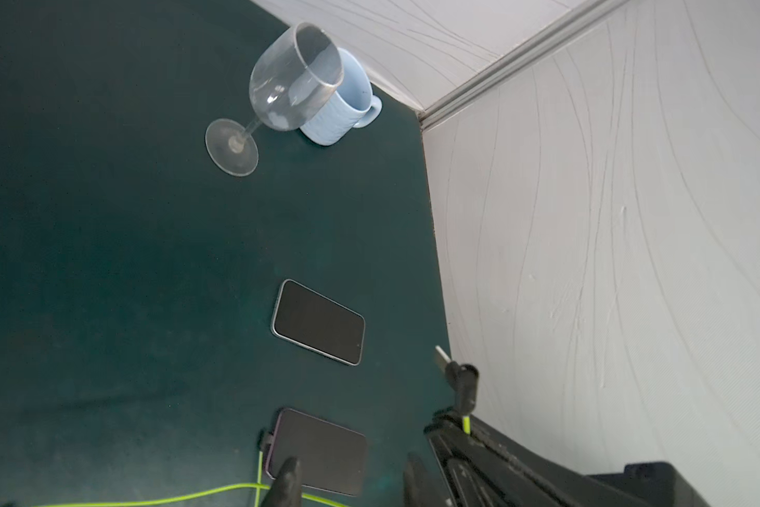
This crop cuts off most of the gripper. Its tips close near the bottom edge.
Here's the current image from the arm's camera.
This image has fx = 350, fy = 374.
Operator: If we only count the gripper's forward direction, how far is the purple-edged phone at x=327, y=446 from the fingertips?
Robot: 24.8 cm
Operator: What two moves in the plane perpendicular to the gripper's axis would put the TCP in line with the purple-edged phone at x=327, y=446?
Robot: left: 3.0 cm; down: 29.0 cm
